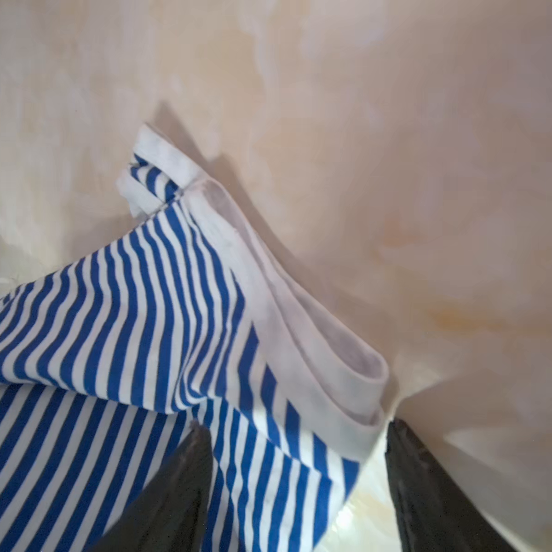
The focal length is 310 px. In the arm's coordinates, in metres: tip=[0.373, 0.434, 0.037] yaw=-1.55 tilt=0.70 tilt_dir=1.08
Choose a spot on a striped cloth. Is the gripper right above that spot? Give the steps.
Striped cloth: pixel (192, 288)
Where the gripper would land: (294, 439)
Offset right in the image ≈ -0.055 m
Offset up in the image ≈ 0.035 m
Image right, in the arm's axes = (cos(yaw), sin(yaw)) = (cos(-1.55), sin(-1.55)) = (0.021, -1.000)
Image up, in the arm's axes = (-sin(yaw), cos(yaw)) = (1.000, 0.021)
Move = offset right · image right + offset up · image up = -0.055 · (0.021, -1.000) + 0.035 · (1.000, 0.021) = (0.034, 0.056) m
New position = tip + move = (0.373, 0.434) + (0.034, 0.056) = (0.407, 0.490) m
Distance to move = √(0.034² + 0.056²) = 0.066 m
Lined up (within 0.02 m)? 0.066 ≥ 0.02, so no
